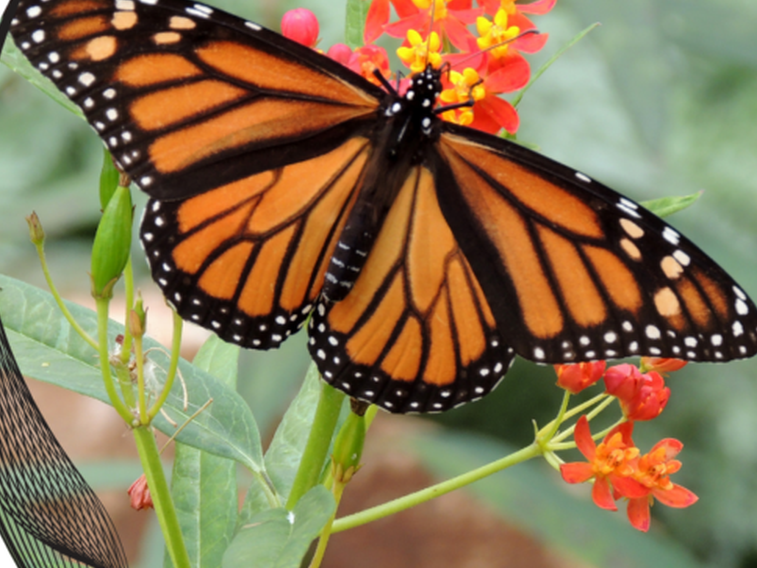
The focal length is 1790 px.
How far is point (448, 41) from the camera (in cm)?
21.0
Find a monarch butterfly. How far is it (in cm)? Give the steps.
Location: (362, 207)
Edges: (11, 32), (756, 351)
Apparent size = √((756 - 11)² + (351 - 32)²) = 810 px
Real size ≈ 9.4 cm
Distance = focal length · real size / apparent size = 1790 · 9.4 / 810 = 20.8 cm
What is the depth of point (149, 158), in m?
0.20
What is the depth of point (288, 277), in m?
0.21
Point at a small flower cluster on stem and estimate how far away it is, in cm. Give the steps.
Location: (444, 28)
Edges: (291, 10), (538, 50)
Apparent size = √((538 - 291)² + (50 - 10)²) = 250 px
Real size ≈ 2.9 cm
Distance = focal length · real size / apparent size = 1790 · 2.9 / 250 = 20.8 cm
